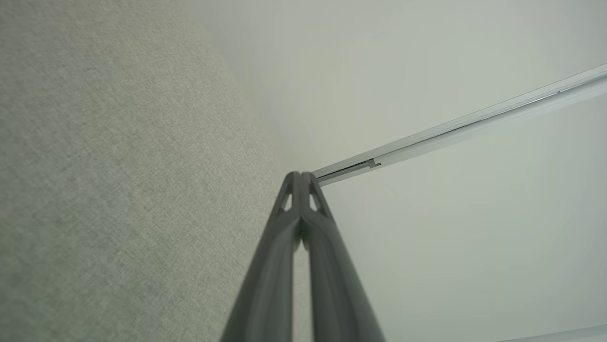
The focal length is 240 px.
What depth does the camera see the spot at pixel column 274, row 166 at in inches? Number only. 14.7
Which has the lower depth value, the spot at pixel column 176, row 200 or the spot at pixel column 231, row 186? spot at pixel column 176, row 200
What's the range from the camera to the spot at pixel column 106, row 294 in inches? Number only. 5.2
